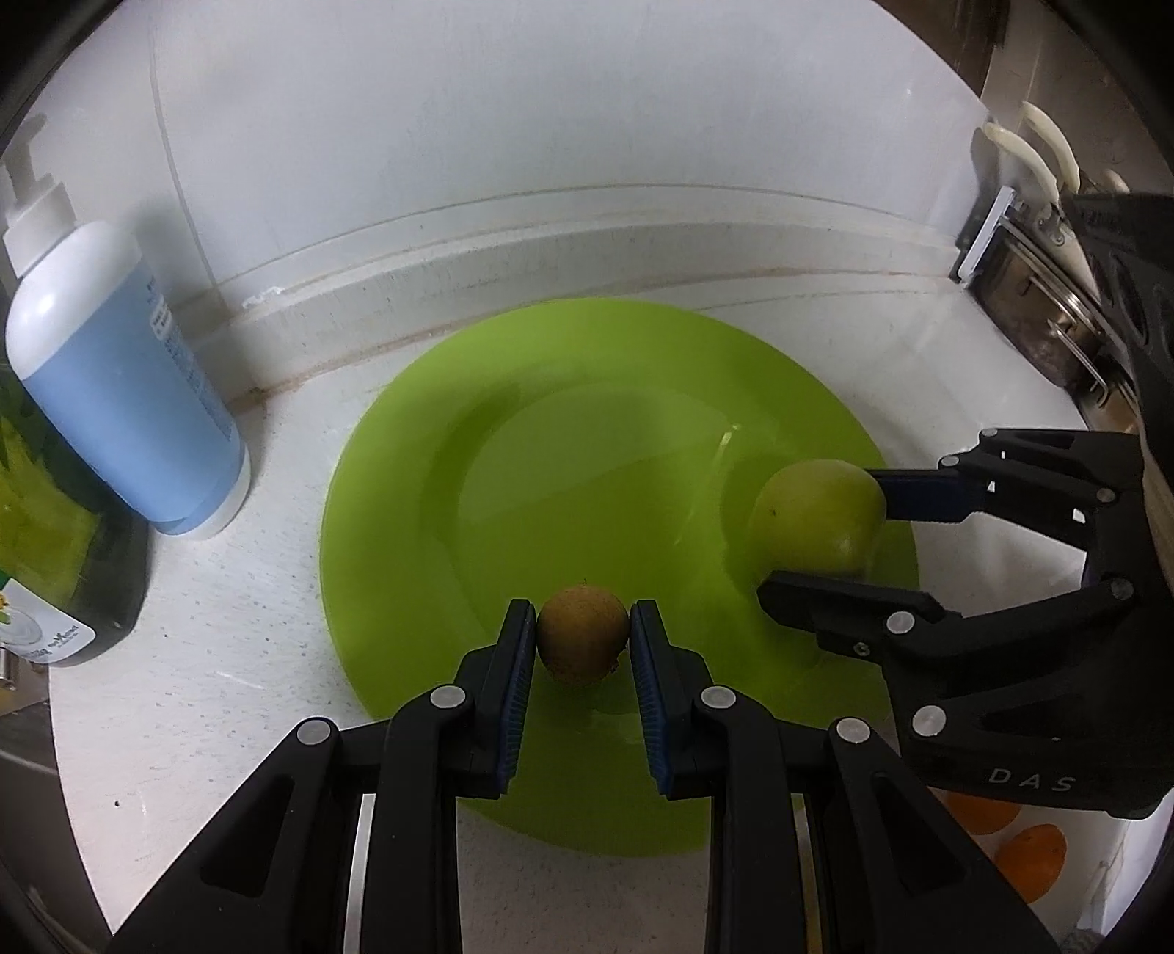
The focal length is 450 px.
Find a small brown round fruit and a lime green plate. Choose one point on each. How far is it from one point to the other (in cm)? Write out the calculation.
Small brown round fruit: at (584, 643), depth ≈ 11.1 cm
Lime green plate: at (588, 412), depth ≈ 18.5 cm
Difference in the image plane ≈ 7.3 cm
Depth difference = 18.5 - 11.1 = 7.4 cm
Distance = √(difference in the image plane² + depth difference²) = √(7.3² + 7.4²) = 10.4 cm
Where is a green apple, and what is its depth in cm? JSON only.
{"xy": [819, 518], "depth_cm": 11.8}
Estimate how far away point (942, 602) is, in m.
0.154
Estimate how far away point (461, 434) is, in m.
0.167
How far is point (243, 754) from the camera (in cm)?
10.4
